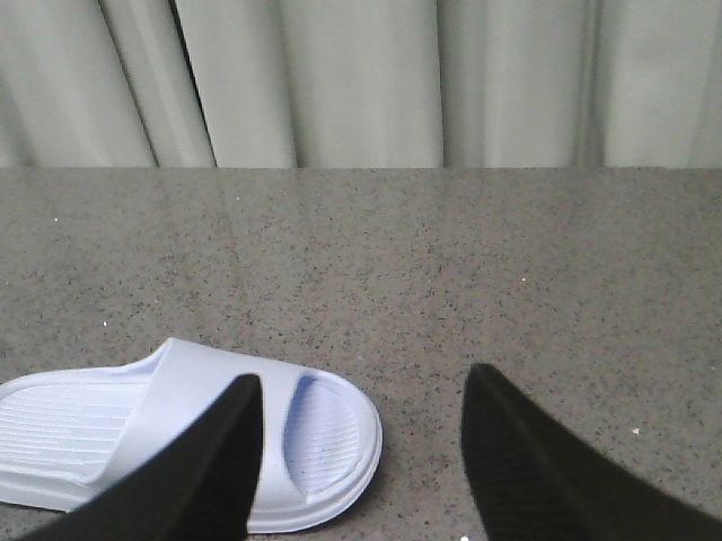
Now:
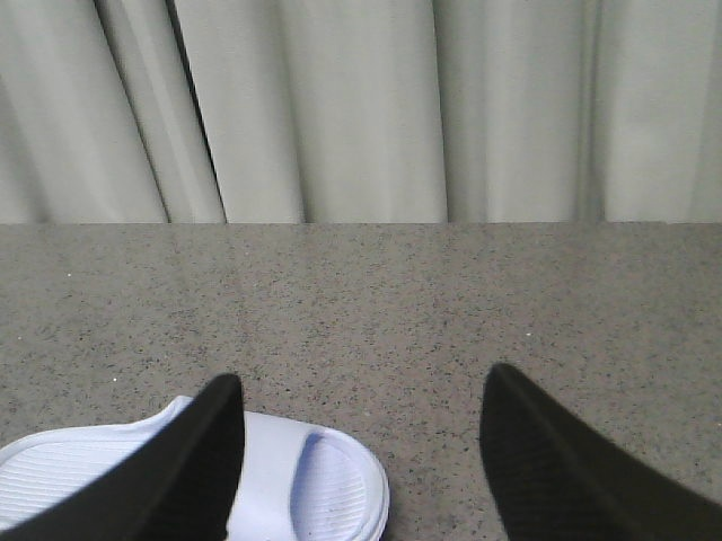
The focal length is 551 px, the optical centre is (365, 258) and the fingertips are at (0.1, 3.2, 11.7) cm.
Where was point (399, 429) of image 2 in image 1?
[393, 373]
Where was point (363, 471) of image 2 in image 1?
[356, 412]
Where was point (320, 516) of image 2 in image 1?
[314, 456]
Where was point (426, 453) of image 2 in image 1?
[420, 395]
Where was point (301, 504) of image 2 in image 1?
[294, 444]
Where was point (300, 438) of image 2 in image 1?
[293, 381]
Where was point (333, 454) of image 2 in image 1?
[326, 396]
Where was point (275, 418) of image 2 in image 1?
[268, 361]
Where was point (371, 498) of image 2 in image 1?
[363, 438]
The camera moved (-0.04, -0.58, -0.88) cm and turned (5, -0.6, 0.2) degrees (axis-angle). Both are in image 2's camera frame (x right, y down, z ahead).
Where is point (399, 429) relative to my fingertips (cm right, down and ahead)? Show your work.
Match in image 1: (393, 373)
Lens distortion: small
With the camera's turn undone = (393, 373) rotated by (-5, 0.6, -0.2) degrees = (400, 424)
Shift in y = 424 - 429 = -5 px, too small to triangulate
Depth by eye ≈ 36.2 cm
Right of the camera = (x - centre x) × depth / focal length = (399 - 365) × 36.2 / 551 = 2.2 cm
Down from the camera = (y - centre y) × depth / focal length = (429 - 258) × 36.2 / 551 = 11.2 cm
Offset = (right, down, depth) - fingertips = (2.2, 11.2, 36.2) - (0.1, 3.2, 11.7) = (2.1, 8.0, 24.5) cm
Between the fingers? no
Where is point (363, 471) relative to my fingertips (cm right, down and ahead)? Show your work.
Match in image 1: (356, 412)
Lens distortion: small
With the camera's turn undone = (356, 412) rotated by (-5, 0.6, -0.2) degrees = (362, 465)
Shift in y = 465 - 471 = -6 px, too small to triangulate
Depth by eye ≈ 30.5 cm
Right of the camera = (x - centre x) × depth / focal length = (363 - 365) × 30.5 / 551 = -0.1 cm
Down from the camera = (y - centre y) × depth / focal length = (471 - 258) × 30.5 / 551 = 11.8 cm
Offset = (right, down, depth) - fingertips = (-0.1, 11.8, 30.5) - (0.1, 3.2, 11.7) = (-0.2, 8.6, 18.8) cm
Between the fingers? no
